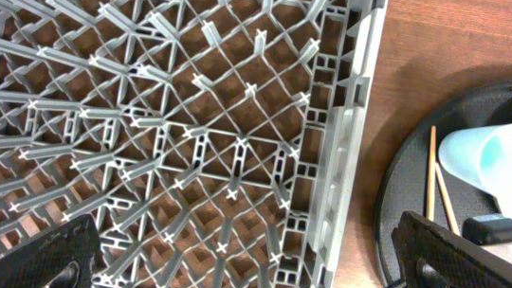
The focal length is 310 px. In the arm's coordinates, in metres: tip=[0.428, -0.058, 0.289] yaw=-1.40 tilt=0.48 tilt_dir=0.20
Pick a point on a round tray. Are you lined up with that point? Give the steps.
Round tray: at (499, 103)
Spot straight below the gripper: (252, 154)
Offset right in the image ~ 0.303 m
Offset up in the image ~ 0.068 m
Image right, in the arm's axes = (cos(yaw), sin(yaw)) = (cos(-1.40), sin(-1.40)) = (0.170, -0.985)
Image up, in the arm's axes = (-sin(yaw), cos(yaw)) = (0.985, 0.170)
Move = offset right * image right + offset up * image up = 0.303 * (0.170, -0.985) + 0.068 * (0.985, 0.170) = (0.118, -0.287) m
Target = tip + move = (0.428, -0.058) + (0.118, -0.287) = (0.546, -0.345) m
Length of the move = sqrt(0.118**2 + (-0.287)**2) = 0.310 m
Lined up (within 0.02 m)? 0.310 >= 0.02, so no
